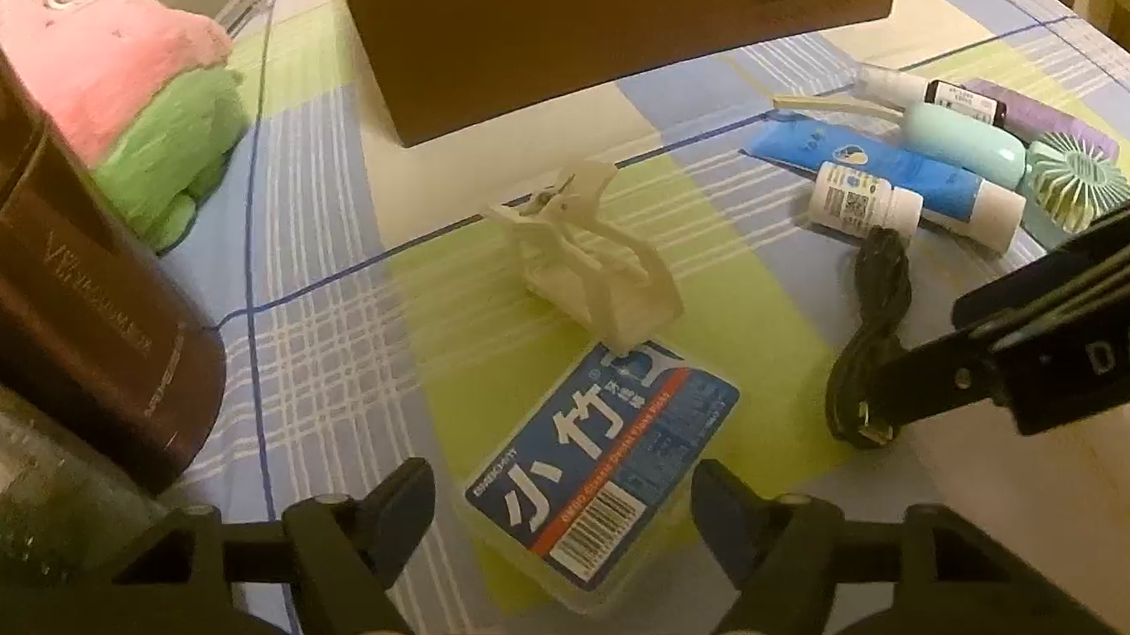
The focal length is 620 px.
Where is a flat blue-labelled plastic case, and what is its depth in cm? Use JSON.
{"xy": [601, 470], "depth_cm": 17.0}
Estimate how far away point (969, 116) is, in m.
0.27
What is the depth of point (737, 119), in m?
0.30
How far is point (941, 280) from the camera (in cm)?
22.9
